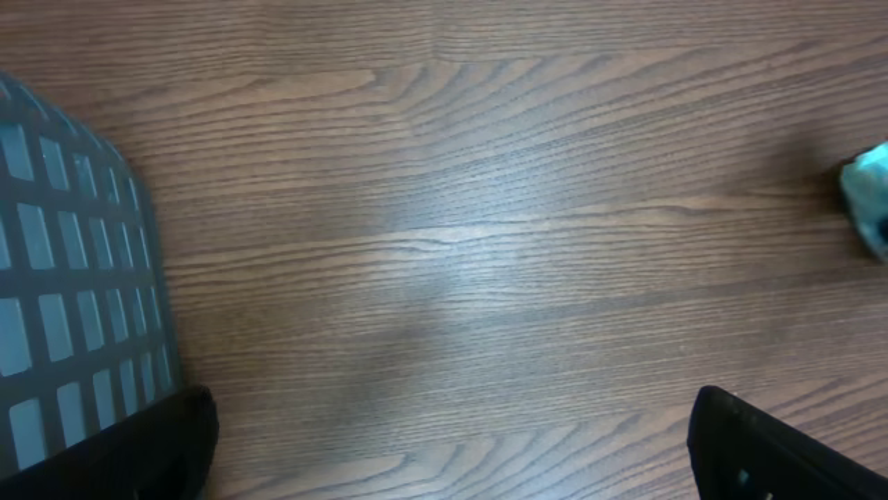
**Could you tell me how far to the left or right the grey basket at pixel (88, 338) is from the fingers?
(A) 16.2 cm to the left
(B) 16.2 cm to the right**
(A) 16.2 cm to the left

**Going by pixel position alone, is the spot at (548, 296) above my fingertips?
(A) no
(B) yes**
(B) yes

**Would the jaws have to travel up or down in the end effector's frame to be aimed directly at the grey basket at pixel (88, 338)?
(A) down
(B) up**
(A) down

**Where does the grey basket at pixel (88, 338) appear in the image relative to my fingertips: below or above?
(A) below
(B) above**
(B) above

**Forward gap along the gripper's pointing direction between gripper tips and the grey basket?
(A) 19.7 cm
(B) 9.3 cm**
(B) 9.3 cm

